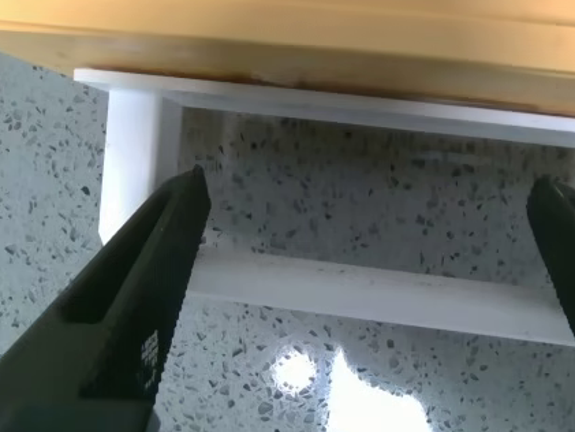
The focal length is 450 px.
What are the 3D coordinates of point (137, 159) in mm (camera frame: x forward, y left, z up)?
(123, 40, 15)

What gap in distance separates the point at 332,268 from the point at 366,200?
1.70 inches

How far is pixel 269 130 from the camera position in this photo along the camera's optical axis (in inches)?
6.24

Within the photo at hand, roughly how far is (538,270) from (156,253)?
12.5 cm

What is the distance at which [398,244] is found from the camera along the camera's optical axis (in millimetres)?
154

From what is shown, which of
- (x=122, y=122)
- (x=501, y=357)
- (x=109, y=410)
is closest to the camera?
(x=109, y=410)

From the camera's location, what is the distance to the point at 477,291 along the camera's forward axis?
4.41 inches

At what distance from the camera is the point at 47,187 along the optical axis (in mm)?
175

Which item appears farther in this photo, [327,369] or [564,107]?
[327,369]

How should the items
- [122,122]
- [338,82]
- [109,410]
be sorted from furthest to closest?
[122,122] > [338,82] > [109,410]

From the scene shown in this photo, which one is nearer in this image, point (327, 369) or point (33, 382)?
point (33, 382)

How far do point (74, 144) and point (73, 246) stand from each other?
0.125 feet

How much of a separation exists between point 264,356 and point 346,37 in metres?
0.122

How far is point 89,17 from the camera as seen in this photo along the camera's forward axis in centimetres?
8.5

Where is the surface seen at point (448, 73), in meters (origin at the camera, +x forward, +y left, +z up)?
(0.080, -0.030, 0.027)

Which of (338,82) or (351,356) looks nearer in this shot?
(338,82)

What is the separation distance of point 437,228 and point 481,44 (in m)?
0.088

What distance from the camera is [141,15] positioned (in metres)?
0.083

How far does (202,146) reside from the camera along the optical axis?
16.4 cm

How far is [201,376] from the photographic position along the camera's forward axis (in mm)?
169

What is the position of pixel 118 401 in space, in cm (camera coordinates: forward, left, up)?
(6.9, 2.5, -2.8)

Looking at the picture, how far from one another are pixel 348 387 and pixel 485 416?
50mm

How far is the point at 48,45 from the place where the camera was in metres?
0.097
